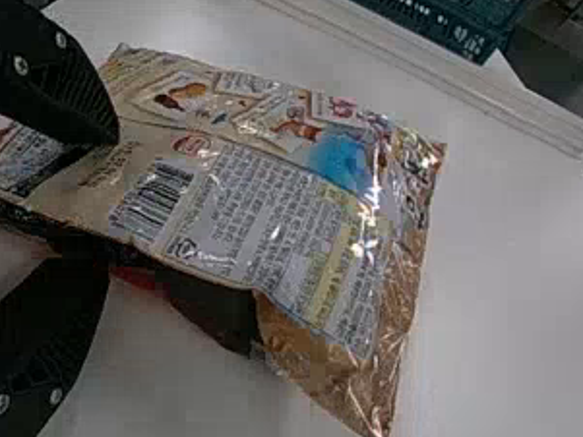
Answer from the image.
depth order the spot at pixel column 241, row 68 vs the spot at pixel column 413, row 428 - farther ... The spot at pixel column 241, row 68.
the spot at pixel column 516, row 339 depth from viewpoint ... 10.9 inches.
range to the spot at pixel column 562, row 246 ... 15.3 inches.
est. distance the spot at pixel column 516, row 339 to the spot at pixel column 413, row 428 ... 4.6 inches.
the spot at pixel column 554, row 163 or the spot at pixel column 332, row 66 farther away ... The spot at pixel column 554, row 163.
